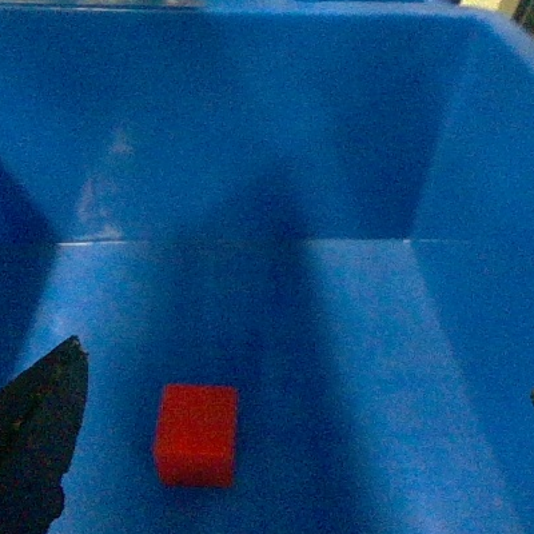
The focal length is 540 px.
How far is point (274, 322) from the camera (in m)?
0.35
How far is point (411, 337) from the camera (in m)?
0.34
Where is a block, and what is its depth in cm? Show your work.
Location: (196, 433)
Edges: (192, 486), (197, 385)
Size in the image = sqrt((197 - 192)**2 + (486 - 385)**2) = 101 px
Real size ~ 4.9 cm
Depth = focal length * real size / size in the image = 540 * 4.9 / 101 = 26.2 cm
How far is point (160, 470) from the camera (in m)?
0.25
